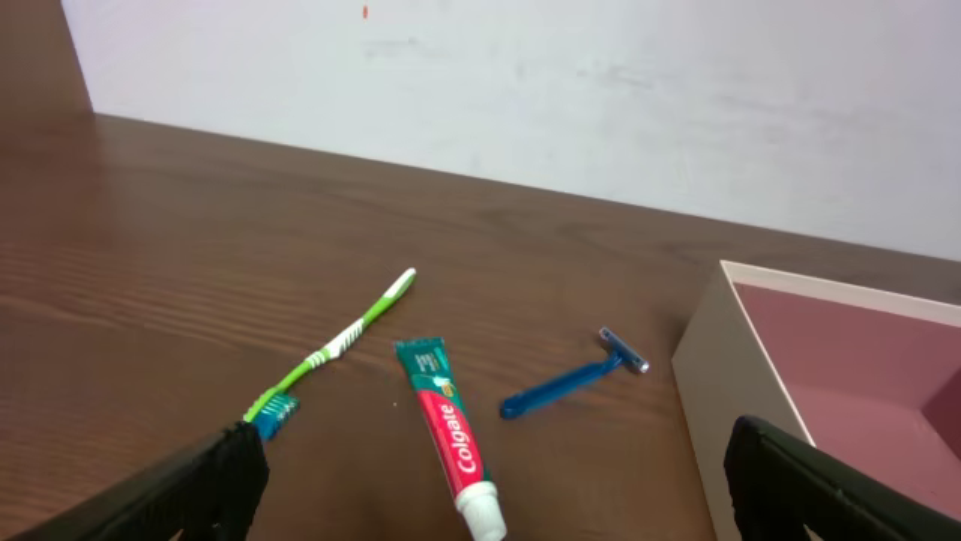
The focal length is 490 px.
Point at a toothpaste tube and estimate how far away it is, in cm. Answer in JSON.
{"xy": [422, 353], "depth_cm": 32.4}
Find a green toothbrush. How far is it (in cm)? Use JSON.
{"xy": [272, 411], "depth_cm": 27.4}
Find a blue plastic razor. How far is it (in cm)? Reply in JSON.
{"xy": [545, 392], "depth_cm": 31.8}
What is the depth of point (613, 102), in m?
0.544
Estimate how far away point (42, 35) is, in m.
0.543
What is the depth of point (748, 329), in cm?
26.2
